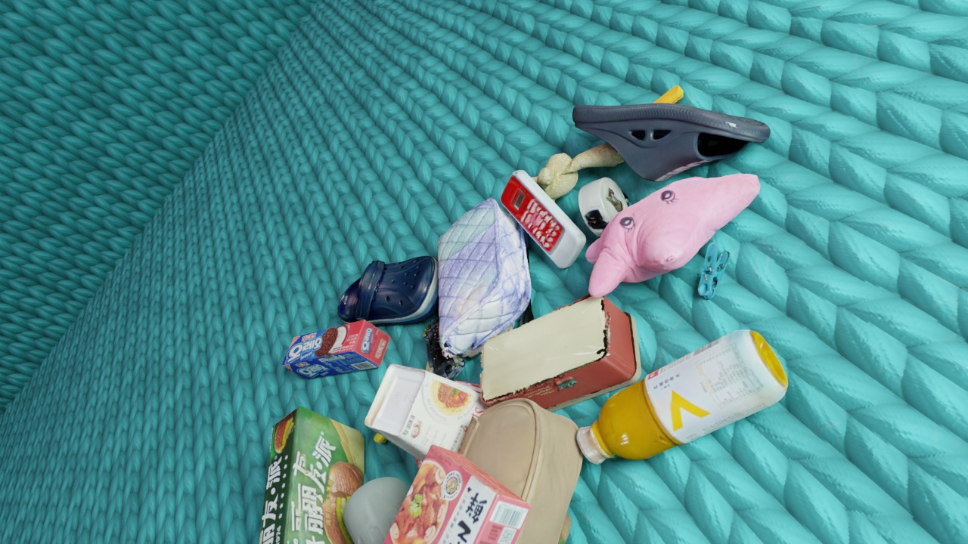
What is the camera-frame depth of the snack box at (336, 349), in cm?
109.5
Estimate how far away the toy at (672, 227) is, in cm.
69.8
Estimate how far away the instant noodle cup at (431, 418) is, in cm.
79.2
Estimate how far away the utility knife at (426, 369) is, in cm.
90.1
